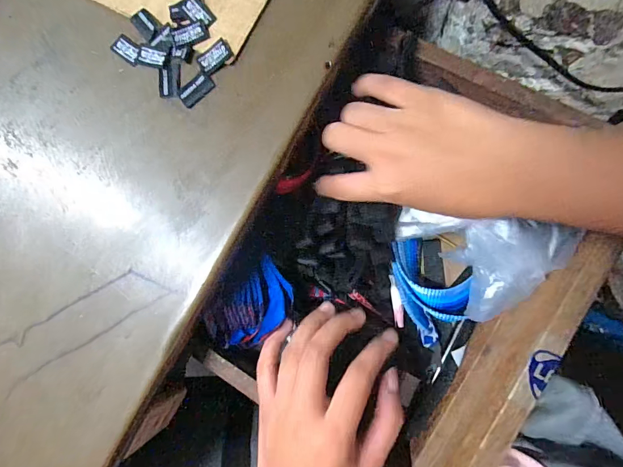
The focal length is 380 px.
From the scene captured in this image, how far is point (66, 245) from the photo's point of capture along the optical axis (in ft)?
0.883

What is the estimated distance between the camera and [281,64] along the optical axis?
0.257 metres

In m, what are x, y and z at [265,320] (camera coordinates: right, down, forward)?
(-0.036, 0.067, 0.295)

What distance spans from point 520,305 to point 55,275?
1.089ft

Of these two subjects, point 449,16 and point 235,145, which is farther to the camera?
point 449,16

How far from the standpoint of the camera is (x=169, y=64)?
0.269 m

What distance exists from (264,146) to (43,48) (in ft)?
0.637

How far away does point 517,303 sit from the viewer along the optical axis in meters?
0.277

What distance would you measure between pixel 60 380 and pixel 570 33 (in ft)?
1.416

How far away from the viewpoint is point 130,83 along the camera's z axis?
0.898ft

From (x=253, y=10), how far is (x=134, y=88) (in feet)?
0.328

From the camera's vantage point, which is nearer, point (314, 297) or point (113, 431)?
point (113, 431)

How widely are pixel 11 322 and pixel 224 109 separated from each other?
21.7 cm

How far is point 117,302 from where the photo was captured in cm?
26.2

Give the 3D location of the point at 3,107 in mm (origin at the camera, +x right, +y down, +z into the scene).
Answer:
(-232, -95, 289)

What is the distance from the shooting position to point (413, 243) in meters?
0.332

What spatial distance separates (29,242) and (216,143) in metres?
0.155

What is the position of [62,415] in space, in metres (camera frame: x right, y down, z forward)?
(-0.172, 0.126, 0.264)

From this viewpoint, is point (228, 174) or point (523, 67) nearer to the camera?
point (228, 174)

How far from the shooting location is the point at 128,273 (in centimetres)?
26.3

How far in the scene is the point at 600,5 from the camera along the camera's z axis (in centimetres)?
23.9
